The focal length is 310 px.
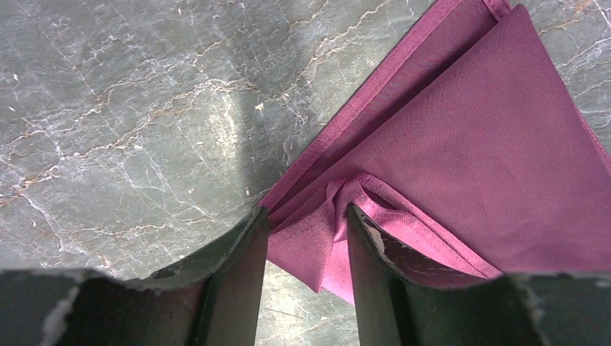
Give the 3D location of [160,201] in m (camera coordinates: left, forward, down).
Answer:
(0.082, 0.169, 0.015)

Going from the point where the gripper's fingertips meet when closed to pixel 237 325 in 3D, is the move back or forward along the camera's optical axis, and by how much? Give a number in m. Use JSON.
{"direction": "back", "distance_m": 0.069}

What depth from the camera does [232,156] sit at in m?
0.160

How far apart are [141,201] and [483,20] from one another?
0.191 m

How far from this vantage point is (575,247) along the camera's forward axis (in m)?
0.201

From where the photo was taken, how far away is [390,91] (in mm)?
150

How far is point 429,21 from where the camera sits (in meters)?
0.137

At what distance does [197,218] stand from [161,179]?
0.097 ft

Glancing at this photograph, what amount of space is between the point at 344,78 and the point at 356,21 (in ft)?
0.082

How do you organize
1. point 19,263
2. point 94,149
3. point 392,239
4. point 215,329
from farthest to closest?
point 19,263 → point 94,149 → point 392,239 → point 215,329

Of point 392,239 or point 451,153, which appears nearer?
point 392,239

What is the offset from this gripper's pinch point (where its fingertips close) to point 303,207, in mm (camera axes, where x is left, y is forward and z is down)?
(2, 16, -1)

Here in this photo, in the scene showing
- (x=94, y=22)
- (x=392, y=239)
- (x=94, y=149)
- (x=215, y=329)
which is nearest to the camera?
(x=215, y=329)

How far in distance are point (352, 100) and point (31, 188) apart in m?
0.170

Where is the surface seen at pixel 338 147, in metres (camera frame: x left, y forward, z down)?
(-0.014, 0.161, -0.014)

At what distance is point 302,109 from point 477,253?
0.484ft

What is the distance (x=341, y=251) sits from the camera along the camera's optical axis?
0.177 metres

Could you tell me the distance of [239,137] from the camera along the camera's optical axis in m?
0.156

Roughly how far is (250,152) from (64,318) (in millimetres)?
132

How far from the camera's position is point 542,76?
14.8cm

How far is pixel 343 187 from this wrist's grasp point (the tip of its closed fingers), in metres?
0.026

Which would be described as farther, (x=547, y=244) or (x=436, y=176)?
(x=547, y=244)

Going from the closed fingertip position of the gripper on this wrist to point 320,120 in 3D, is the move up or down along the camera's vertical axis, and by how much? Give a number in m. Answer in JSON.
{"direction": "up", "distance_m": 0.045}

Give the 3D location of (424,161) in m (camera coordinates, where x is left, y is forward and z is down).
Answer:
(-0.060, 0.165, -0.007)

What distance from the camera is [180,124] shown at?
0.150 m

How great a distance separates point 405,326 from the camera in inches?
2.20

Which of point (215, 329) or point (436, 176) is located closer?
point (215, 329)
